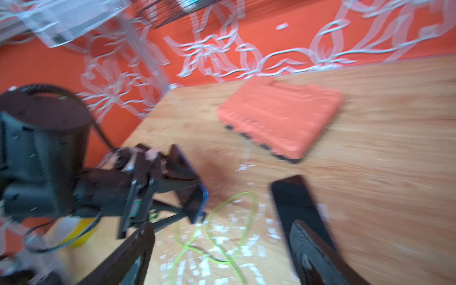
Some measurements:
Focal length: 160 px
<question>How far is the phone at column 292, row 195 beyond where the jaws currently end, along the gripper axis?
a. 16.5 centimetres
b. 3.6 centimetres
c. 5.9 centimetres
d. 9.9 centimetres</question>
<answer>a. 16.5 centimetres</answer>
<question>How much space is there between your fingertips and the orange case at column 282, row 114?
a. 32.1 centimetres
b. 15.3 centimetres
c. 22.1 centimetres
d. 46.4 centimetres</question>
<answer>a. 32.1 centimetres</answer>
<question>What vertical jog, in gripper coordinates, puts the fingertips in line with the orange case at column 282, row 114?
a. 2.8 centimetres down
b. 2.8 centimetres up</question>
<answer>a. 2.8 centimetres down</answer>
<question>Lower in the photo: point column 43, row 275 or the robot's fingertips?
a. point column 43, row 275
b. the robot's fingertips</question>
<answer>a. point column 43, row 275</answer>
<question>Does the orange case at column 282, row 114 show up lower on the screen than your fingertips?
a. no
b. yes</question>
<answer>a. no</answer>
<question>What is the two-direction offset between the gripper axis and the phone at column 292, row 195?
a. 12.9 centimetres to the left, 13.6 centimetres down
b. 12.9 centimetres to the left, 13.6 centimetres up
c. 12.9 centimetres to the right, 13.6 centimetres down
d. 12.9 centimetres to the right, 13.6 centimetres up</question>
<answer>c. 12.9 centimetres to the right, 13.6 centimetres down</answer>
